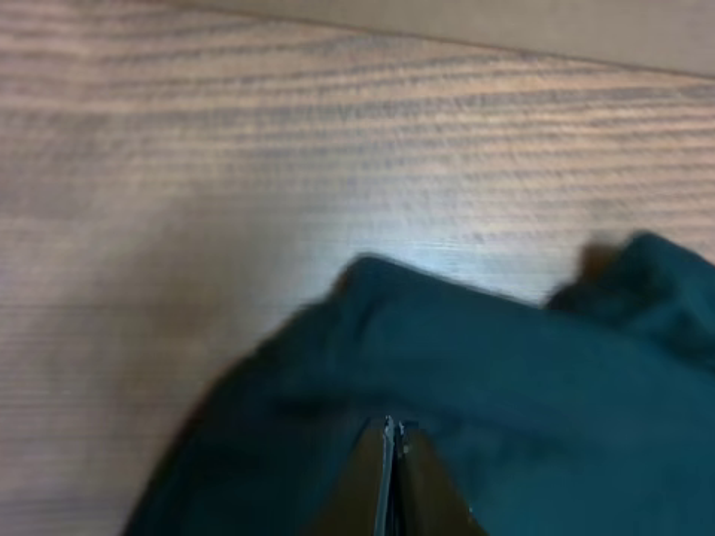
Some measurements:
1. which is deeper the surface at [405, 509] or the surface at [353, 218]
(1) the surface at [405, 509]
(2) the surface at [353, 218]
(2)
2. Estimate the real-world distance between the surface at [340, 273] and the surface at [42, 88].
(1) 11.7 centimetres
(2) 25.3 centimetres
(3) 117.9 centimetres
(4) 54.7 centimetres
(1)
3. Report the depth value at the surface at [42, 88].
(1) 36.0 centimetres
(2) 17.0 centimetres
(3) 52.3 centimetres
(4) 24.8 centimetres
(2)
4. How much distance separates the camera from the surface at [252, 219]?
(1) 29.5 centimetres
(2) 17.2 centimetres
(2)
